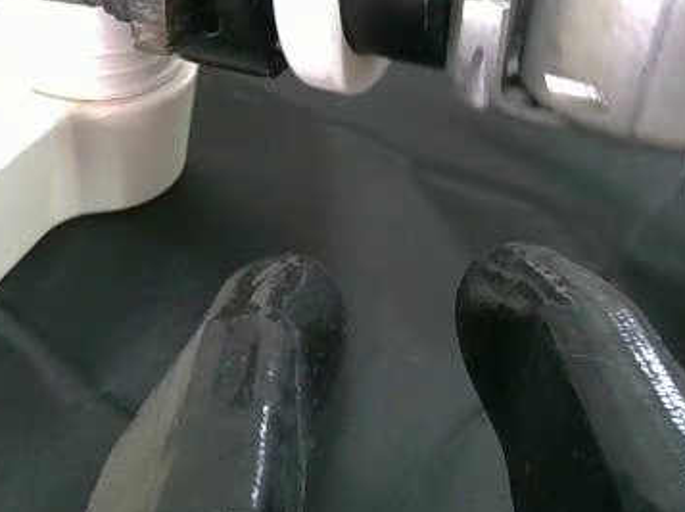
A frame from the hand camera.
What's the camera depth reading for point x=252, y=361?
7.3cm
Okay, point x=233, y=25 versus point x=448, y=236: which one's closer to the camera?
point x=233, y=25
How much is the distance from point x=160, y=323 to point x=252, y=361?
12.7cm
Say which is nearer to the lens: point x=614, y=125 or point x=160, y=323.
point x=614, y=125
